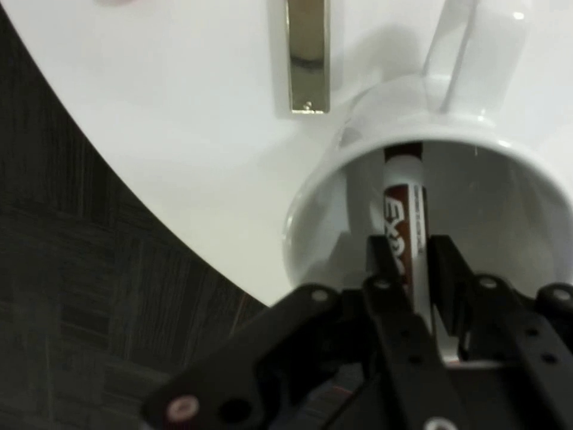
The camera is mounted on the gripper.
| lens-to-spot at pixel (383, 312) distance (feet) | 0.3 |
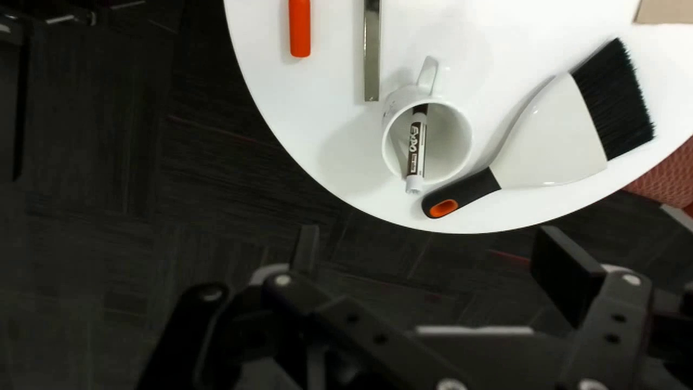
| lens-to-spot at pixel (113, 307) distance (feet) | 5.3 |
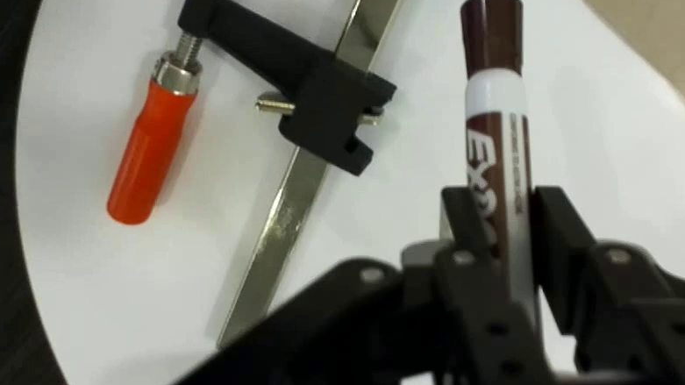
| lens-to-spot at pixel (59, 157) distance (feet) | 1.1 |
